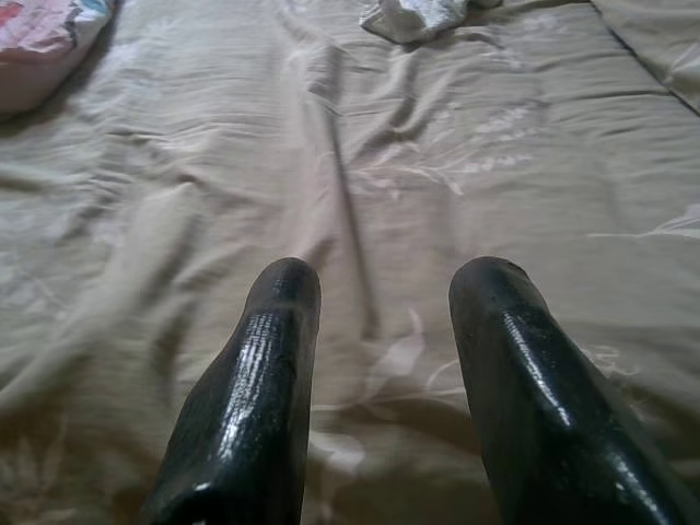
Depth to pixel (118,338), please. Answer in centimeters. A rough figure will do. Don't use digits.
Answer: twenty-six centimetres
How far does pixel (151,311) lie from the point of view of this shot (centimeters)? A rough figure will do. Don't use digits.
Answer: twenty-eight centimetres
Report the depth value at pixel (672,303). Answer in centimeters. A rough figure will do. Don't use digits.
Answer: twenty-eight centimetres
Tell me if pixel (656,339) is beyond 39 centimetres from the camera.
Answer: no
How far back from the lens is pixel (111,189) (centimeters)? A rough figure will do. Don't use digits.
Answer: thirty-eight centimetres
